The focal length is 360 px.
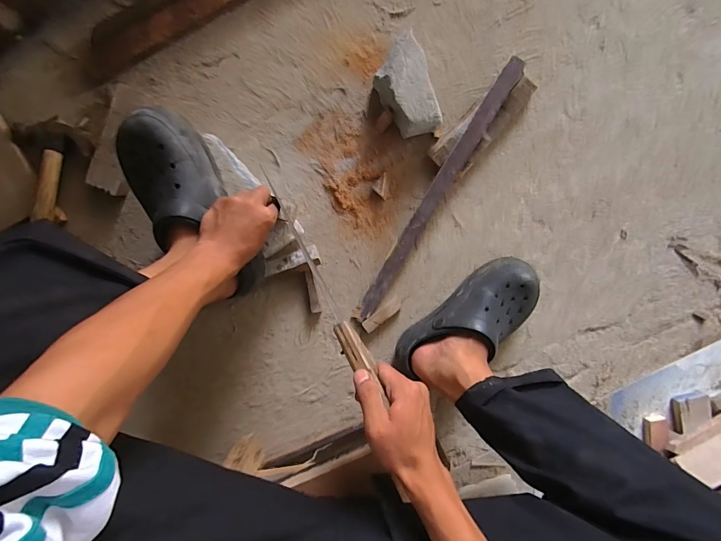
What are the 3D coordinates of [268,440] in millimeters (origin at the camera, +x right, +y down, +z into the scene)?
(-170, 315, 669)

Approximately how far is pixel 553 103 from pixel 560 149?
0.08 metres

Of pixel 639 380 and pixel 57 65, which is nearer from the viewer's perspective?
pixel 57 65

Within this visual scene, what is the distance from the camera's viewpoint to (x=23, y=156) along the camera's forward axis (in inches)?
23.19

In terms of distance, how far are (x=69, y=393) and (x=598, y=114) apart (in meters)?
0.80

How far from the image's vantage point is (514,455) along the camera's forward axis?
0.46 meters

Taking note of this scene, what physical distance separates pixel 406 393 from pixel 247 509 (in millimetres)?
193

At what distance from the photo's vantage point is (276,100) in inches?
24.27

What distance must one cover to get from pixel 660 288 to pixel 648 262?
0.06m

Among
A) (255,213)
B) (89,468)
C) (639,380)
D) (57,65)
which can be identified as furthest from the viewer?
(639,380)

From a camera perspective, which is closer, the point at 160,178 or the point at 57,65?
the point at 160,178

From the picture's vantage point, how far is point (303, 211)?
0.63m

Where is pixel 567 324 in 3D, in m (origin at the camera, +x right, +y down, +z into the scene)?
(0.384, 0.099, 0.669)

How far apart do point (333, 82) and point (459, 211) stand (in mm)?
313

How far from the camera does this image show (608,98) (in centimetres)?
62.6

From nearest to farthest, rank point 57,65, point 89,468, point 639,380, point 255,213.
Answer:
point 89,468
point 255,213
point 57,65
point 639,380

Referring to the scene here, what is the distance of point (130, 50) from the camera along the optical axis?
0.59 m

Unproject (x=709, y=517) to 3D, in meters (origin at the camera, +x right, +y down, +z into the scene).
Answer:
(0.346, 0.245, 0.357)

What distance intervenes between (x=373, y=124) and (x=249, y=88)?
0.22 m

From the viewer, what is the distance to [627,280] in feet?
2.18

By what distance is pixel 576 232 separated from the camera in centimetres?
65.2

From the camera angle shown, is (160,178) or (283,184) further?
(283,184)

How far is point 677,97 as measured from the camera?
24.83 inches
